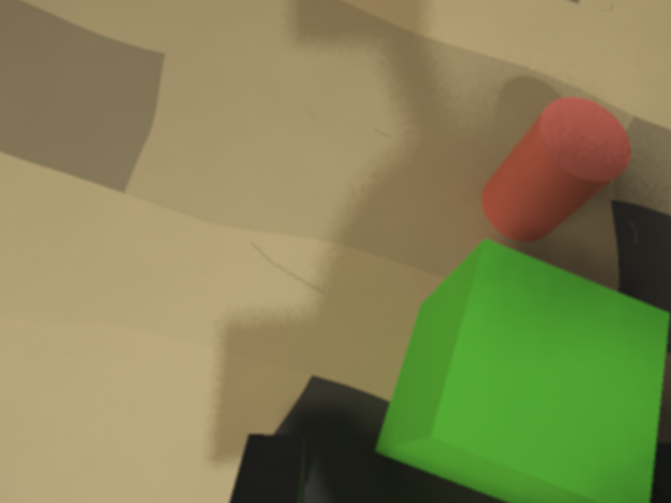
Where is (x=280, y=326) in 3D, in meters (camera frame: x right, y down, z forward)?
(-0.015, 0.021, 0.144)

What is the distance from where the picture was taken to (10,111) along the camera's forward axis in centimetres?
15.8

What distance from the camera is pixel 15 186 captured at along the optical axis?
0.149 metres

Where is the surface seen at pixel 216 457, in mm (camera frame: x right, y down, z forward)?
(-30, 52, 128)

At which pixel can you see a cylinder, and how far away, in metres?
(555,169), 0.138 metres

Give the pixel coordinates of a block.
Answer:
(532, 388)

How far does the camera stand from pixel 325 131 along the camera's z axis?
0.174m

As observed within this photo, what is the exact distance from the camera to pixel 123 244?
0.147 m

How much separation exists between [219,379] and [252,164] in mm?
67

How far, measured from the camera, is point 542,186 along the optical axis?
14.5 centimetres

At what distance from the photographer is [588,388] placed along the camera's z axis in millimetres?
103

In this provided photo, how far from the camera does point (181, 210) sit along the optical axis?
0.154m

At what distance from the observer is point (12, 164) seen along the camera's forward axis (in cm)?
15.1
